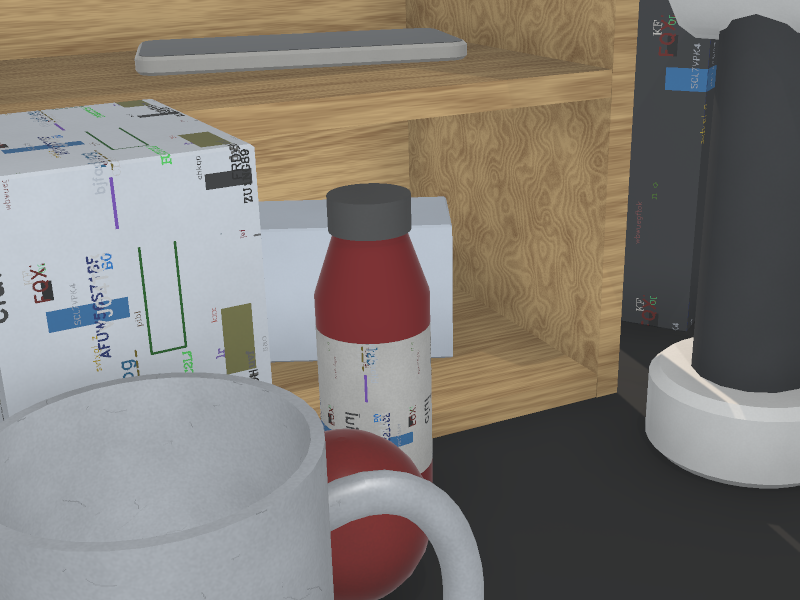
What distance separates the bottle seen at [375, 322] from the camera? Answer in a sentence.
Answer:
The depth of the bottle seen at [375, 322] is 35.3 cm.
which is nearer, the phone seen at [296, 51] or pixel [481, 219]
Answer in a sentence.
Answer:
When the phone seen at [296, 51] and pixel [481, 219] are compared by distance to the camera, the closer is the phone seen at [296, 51].
Does pixel [431, 561] sit beyond the 80 cm mark from the camera?
Answer:
No
Compared with pixel [382, 109], is pixel [422, 552] closer to the camera?
Answer:
Yes
Work out how far pixel [633, 207] is from the camera's viewpoint. Answer in a sentence.
Answer:
Pixel [633, 207] sits 53.6 cm from the camera.
how far away is pixel [641, 43] from the camera in this shot
Answer in a sentence.
Answer:
The z-distance from the camera to pixel [641, 43] is 50.7 cm.
Would pixel [780, 361] be more than 25 cm from the camera in this shot?
Answer:
Yes
